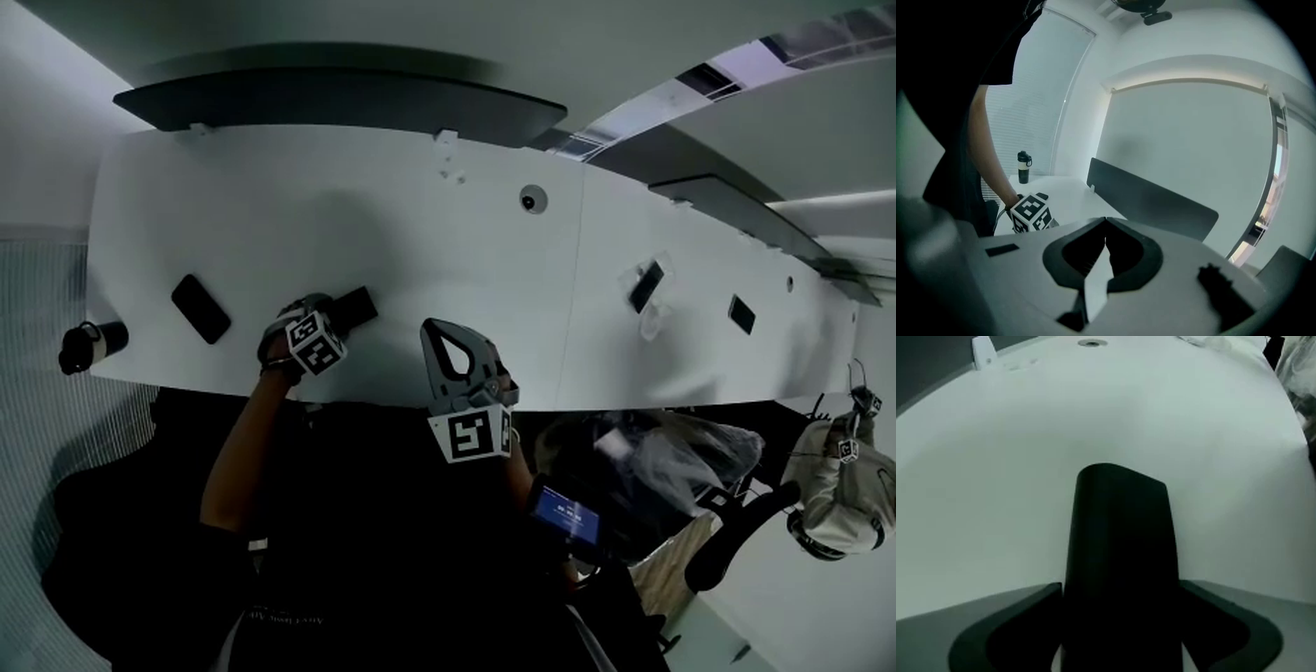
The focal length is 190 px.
I want to know how far pixel (1116, 397) is from the camera. Measure in mm. Roughly is fine.
=> 223 millimetres
Give me the direct distance from pixel (1066, 339) to pixel (1116, 397). Measure in mm. Roughly is fine.
=> 313 millimetres
Say the depth of pixel (1285, 433). Measure in mm. Roughly is fine.
=> 216 millimetres
Which is the closer of the two, pixel (1224, 418) or pixel (1283, 470)?
=> Pixel (1283, 470)
Taking 200 millimetres as the threshold, is pixel (1066, 339) beyond it from the camera? Write 1 for yes and 0 for no.
=> 1
